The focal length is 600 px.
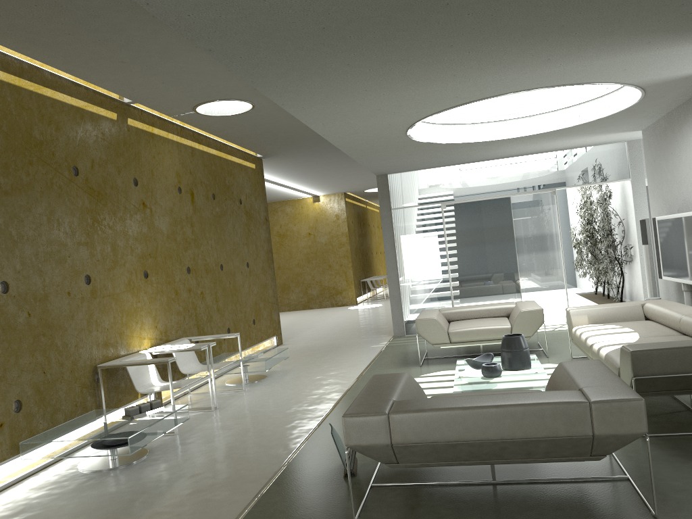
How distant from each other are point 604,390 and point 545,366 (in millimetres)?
3526

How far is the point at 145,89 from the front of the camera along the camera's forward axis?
19.8ft

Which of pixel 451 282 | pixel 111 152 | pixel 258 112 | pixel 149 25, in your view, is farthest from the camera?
pixel 451 282

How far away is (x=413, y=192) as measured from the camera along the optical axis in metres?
9.85

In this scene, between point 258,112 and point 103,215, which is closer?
point 103,215

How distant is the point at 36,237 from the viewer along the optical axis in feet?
16.1

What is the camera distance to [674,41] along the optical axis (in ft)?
14.4

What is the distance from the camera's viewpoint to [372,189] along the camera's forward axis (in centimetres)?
1808

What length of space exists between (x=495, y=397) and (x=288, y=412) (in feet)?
9.68

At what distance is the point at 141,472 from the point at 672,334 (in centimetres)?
450

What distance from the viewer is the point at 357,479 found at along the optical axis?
3751 mm

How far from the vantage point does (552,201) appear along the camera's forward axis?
9.37m

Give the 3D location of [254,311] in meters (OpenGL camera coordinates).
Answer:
(-1.44, -0.83, -9.46)

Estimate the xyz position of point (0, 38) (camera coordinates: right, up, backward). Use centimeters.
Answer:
(-258, 165, -447)

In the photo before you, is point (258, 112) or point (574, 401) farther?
point (258, 112)

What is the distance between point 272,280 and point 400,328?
2376 mm

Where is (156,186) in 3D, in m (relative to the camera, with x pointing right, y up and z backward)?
(-2.18, 0.84, -6.88)

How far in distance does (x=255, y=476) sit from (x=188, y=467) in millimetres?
631

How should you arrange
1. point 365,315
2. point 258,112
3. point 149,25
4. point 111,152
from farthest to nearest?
point 365,315 > point 258,112 > point 111,152 > point 149,25

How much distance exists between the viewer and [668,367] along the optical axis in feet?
12.8

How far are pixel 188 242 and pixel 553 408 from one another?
18.2 ft

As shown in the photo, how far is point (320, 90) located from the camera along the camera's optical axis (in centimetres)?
464

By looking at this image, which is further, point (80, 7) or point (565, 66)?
point (565, 66)
